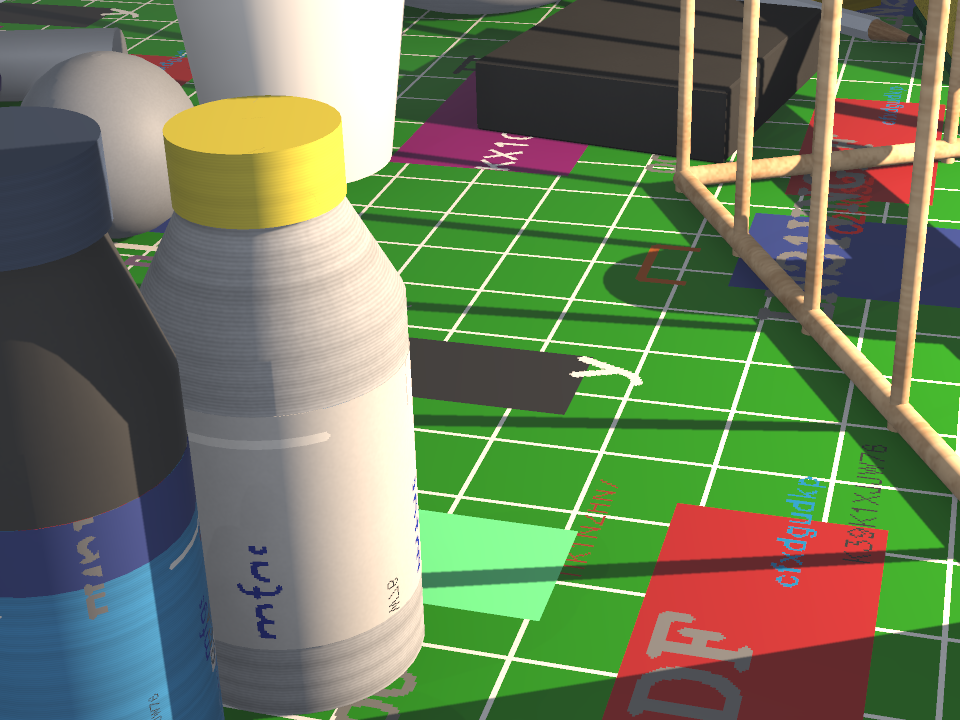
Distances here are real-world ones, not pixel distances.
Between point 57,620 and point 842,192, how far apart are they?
13.81 inches

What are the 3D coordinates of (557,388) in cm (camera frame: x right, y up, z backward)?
(2.0, -0.7, -41.2)

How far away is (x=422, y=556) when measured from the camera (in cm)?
34.7

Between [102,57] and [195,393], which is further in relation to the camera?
[102,57]

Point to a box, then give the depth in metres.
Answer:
(633, 74), 0.555 metres

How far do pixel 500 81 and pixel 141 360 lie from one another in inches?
14.18

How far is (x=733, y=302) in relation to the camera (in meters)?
0.453

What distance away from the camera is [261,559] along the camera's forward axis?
0.939ft

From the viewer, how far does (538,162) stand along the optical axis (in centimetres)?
55.6

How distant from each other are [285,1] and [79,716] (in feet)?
1.003

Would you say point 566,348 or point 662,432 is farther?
point 566,348

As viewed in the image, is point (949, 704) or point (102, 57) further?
point (102, 57)

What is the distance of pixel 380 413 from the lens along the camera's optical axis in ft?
0.932

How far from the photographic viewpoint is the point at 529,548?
0.349 meters

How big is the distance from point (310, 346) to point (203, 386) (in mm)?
19

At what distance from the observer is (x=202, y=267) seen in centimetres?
27.1

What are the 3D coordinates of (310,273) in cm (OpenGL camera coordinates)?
(-2.8, 1.4, -27.1)

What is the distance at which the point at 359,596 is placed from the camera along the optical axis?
29.5 cm
